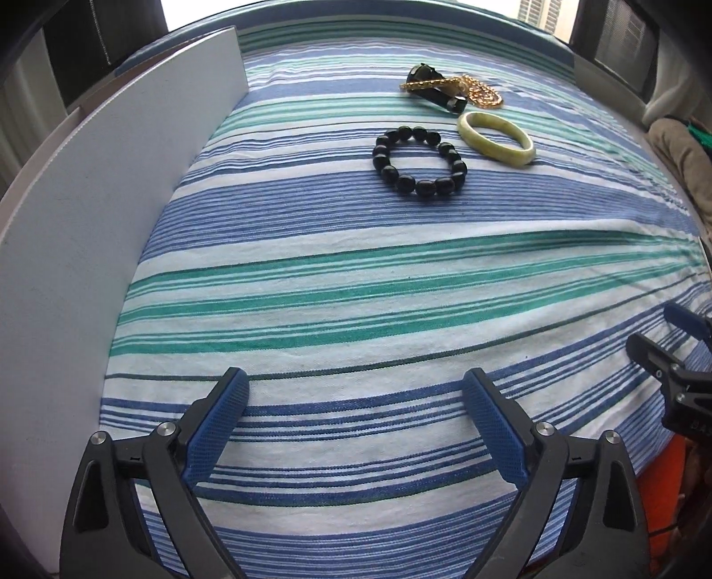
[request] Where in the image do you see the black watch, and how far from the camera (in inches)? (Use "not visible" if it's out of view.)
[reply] <436, 94>, 8 inches
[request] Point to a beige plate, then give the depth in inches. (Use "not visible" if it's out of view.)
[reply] not visible
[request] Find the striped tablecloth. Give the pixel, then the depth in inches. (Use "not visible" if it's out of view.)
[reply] <356, 276>, 5 inches
